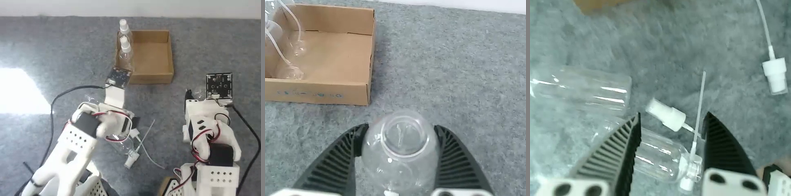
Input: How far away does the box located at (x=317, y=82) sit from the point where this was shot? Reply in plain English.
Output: 25.8 cm from the camera.
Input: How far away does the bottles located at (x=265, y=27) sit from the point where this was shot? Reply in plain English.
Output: 25.5 cm from the camera.
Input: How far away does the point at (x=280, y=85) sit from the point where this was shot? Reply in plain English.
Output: 26.2 cm from the camera.
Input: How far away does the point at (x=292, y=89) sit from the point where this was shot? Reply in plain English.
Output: 27.0 cm from the camera.
